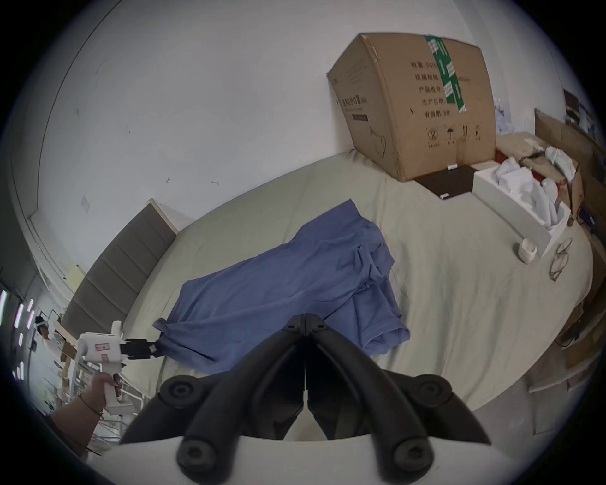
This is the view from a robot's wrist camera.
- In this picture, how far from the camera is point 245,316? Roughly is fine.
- About 0.34 m.
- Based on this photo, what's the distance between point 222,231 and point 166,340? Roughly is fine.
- About 0.55 m.
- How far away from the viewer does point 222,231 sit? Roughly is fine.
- About 0.79 m.
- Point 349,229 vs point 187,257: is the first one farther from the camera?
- Nope.
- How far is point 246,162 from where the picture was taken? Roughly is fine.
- About 1.02 m.
